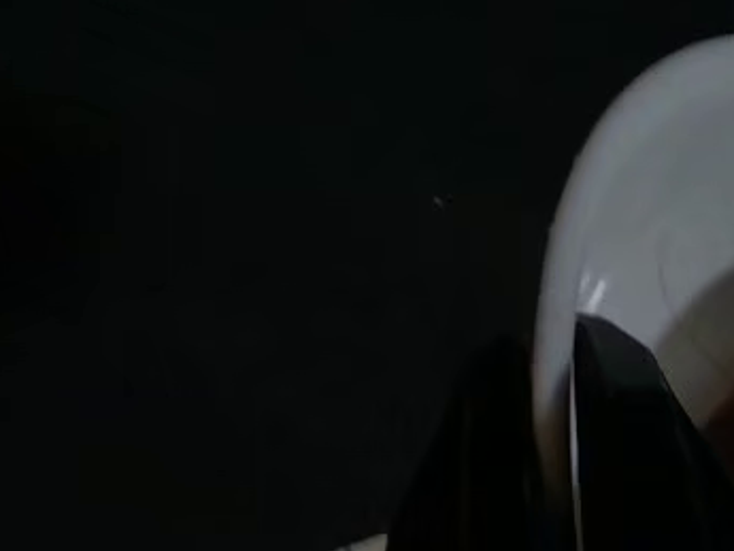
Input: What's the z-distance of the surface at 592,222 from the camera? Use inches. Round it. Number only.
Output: 4
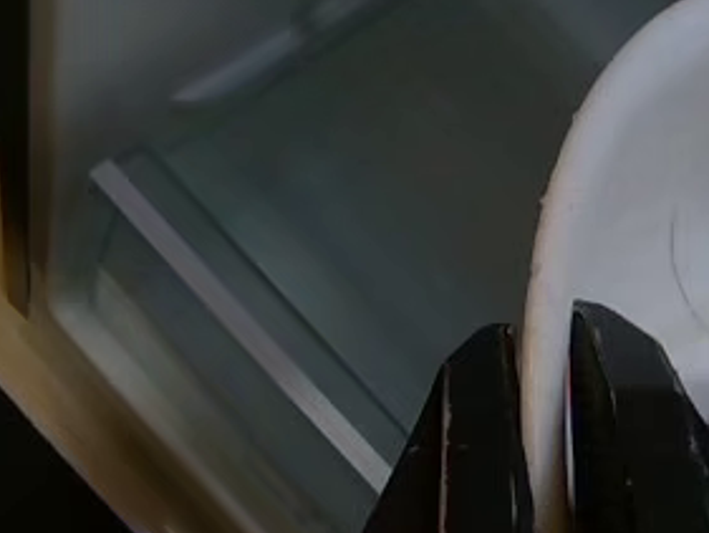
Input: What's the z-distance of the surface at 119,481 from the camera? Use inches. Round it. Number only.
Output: 27
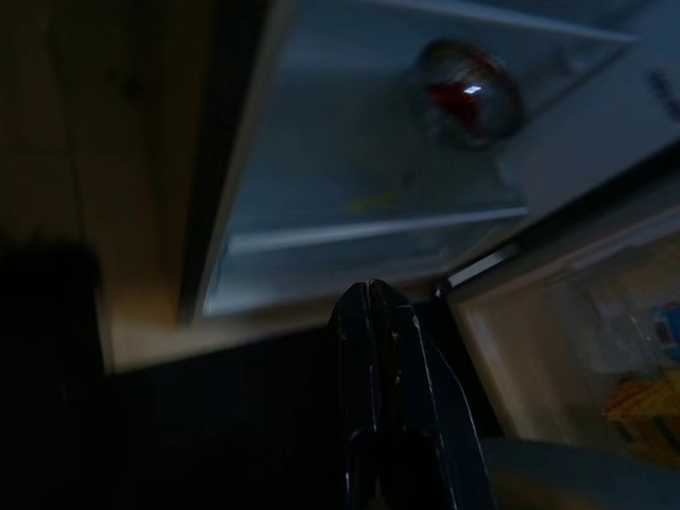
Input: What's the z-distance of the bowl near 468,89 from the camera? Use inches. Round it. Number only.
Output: 22
